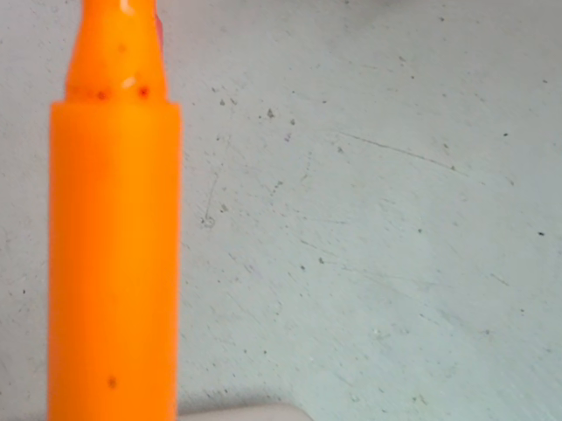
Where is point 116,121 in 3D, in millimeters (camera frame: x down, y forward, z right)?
(-9, 62, -18)

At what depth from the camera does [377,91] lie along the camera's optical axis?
274mm

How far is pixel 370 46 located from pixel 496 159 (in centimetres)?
6.7

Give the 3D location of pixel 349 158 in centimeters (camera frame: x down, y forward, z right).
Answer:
(-2.1, 25.6, 2.4)

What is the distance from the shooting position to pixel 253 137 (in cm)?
24.6

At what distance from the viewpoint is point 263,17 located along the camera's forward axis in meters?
0.273

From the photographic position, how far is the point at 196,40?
0.841 feet

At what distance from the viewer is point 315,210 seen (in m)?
0.242

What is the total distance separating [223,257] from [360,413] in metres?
0.063

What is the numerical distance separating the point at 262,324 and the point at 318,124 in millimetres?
84

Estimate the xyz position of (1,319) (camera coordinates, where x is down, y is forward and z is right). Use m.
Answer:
(0.035, 0.187, -0.093)

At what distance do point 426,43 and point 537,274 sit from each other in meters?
0.102

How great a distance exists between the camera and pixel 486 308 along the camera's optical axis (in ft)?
0.813

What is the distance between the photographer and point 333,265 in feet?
0.770

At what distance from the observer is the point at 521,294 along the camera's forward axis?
0.835 ft

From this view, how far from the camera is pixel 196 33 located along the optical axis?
258 mm

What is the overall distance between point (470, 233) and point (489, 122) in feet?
0.174
